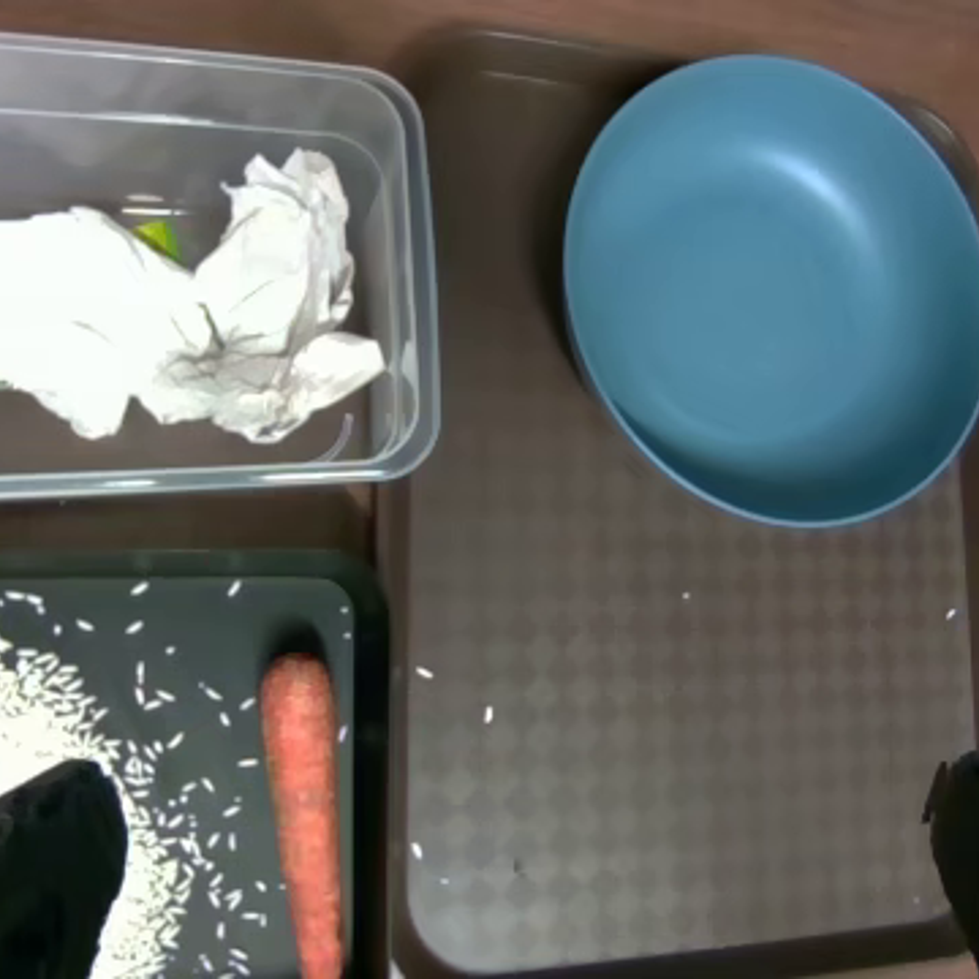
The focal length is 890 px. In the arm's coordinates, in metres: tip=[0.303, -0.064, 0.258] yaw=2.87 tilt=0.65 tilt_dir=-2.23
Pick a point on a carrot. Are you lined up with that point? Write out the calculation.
Carrot: pixel (300, 716)
Going straight down, the gripper lands at: (327, 665)
Gap right in the image ≈ -0.011 m
Gap up in the image ≈ -0.018 m
Image right, in the arm's axes = (cos(yaw), sin(yaw)) = (cos(2.87), sin(2.87)) = (-0.963, 0.268)
Image up, in the arm's axes = (-sin(yaw), cos(yaw)) = (-0.268, -0.963)
Move = gap right × image right + gap up × image up = -0.011 × (-0.963, 0.268) + (-0.018) × (-0.268, -0.963) = (0.015, 0.014) m
Goal = tip + move = (0.303, -0.064) + (0.015, 0.014) = (0.318, -0.050) m
Distance to move = √(0.015² + 0.014²) = 0.021 m
Lined up (within 0.02 m)? 0.021 ≥ 0.02, so no
